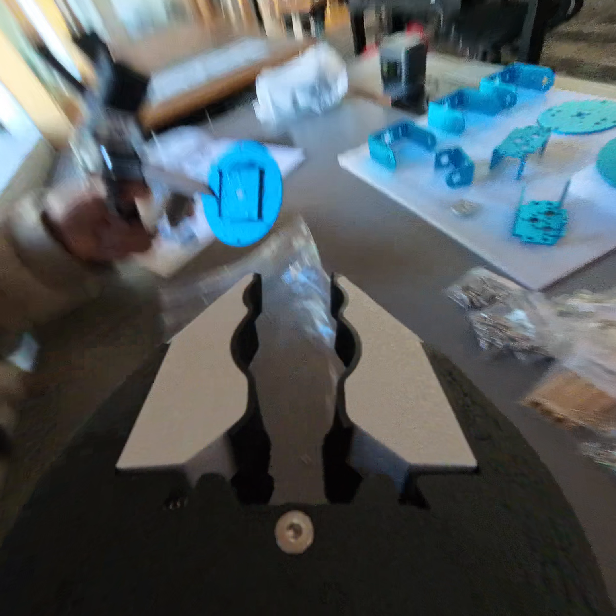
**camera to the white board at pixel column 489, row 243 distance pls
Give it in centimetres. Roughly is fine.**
29 cm

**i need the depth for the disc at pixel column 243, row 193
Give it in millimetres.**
259 mm

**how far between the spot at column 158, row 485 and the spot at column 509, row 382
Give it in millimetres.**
220 mm

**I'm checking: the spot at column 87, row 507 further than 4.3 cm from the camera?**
Yes

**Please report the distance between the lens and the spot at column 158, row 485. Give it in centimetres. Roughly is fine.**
6 cm

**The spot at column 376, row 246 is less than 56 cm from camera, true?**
Yes

